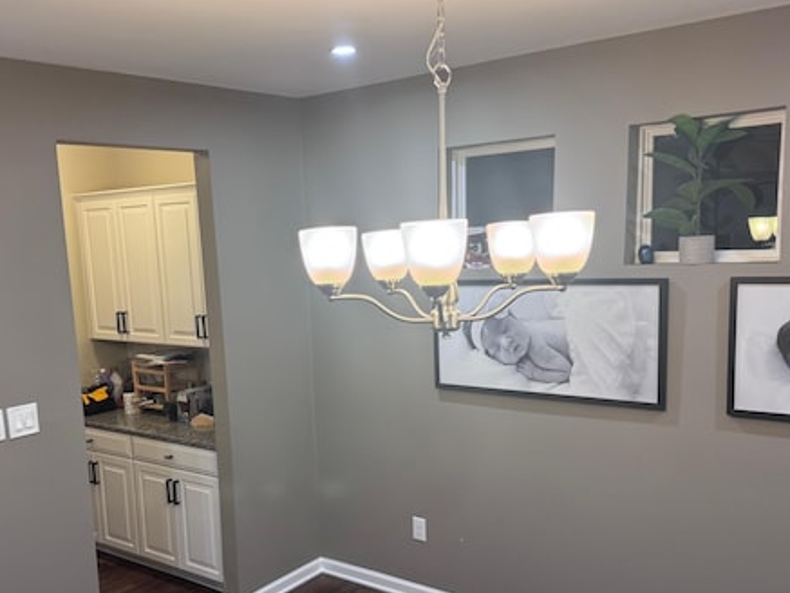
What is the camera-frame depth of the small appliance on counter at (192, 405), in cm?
443.4
